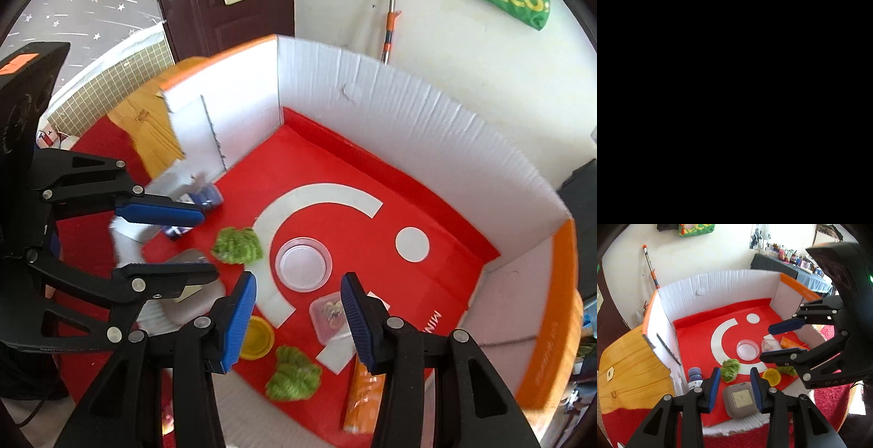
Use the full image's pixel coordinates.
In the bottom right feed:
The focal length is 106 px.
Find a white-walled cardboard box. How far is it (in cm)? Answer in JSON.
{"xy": [717, 289], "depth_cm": 19.1}
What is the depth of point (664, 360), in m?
0.112
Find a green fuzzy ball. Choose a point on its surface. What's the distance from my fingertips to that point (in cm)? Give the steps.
Where the fingertips would meet: pixel (735, 370), depth ≈ 13.1 cm
Green fuzzy ball: pixel (730, 369), depth ≈ 15.2 cm
Forward = object depth − fingertip depth = 15.2 − 13.1 = 2.1 cm
Right of the fingertips ≈ -0.7 cm
Down from the fingertips ≈ 0.4 cm
Distance = √(forward² + right² + down²) = √(2.1² + (-0.7)² + 0.4²) = 2.2 cm
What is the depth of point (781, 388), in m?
0.161
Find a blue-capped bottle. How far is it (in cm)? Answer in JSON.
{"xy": [695, 376], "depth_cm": 14.1}
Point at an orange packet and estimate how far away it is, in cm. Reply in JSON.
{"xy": [790, 343], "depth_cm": 20.5}
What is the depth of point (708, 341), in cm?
20.5
